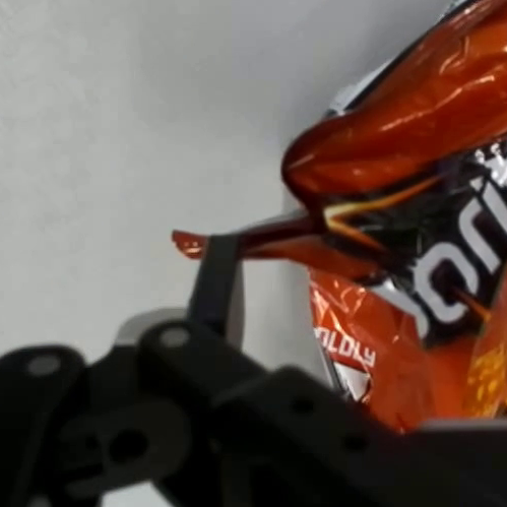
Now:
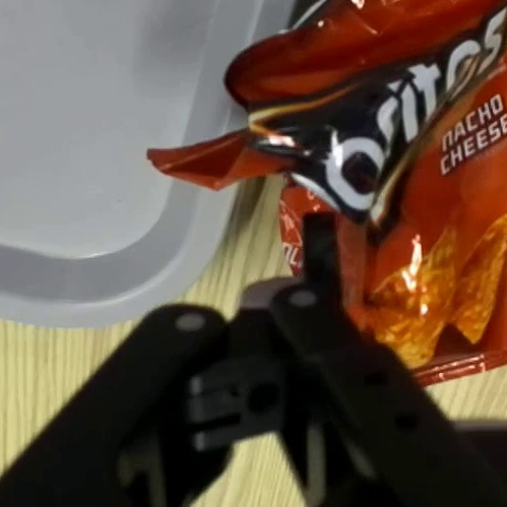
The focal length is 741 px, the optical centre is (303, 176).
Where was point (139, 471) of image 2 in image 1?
on the gripper
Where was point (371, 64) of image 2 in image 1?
moved
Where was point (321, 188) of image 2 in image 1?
moved
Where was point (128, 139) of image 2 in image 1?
out of view
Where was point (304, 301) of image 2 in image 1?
on the gripper
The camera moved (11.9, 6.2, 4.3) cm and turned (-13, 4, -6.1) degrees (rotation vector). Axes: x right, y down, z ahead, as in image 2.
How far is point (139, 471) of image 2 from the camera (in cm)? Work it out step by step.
In image 1: it moves with the camera, so can't triangulate
Depth by eye ≈ 9.5 cm
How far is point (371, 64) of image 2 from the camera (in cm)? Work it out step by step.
In image 1: it moved, so can't triangulate
Depth by eye ≈ 17.0 cm
